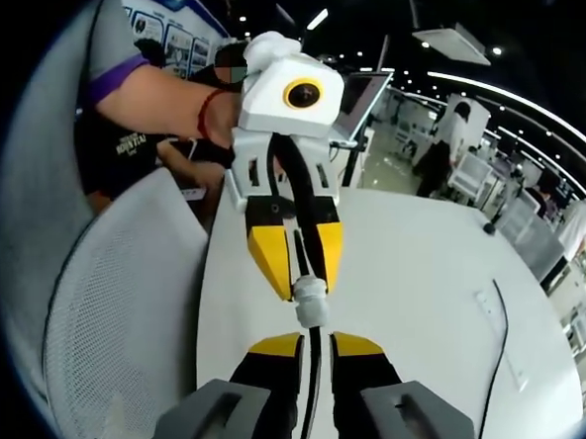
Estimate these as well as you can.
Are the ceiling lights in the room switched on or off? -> The ceiling lights are switched on.
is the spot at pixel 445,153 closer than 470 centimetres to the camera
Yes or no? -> yes
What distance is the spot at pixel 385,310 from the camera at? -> 30.5 centimetres from the camera.
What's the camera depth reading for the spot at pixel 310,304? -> Close to 11.4 centimetres.
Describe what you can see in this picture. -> A white table in a large room with people in the background, where a person's arm is by a white device with yellow-tipped jaws near a white fitting on a black cable, above another pair of black and yellow gripper fingers.
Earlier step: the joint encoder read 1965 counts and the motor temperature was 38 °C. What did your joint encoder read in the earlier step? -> The joint encoder read 1965 counts.
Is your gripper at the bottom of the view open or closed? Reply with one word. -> Closed
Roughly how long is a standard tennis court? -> About 24 metres
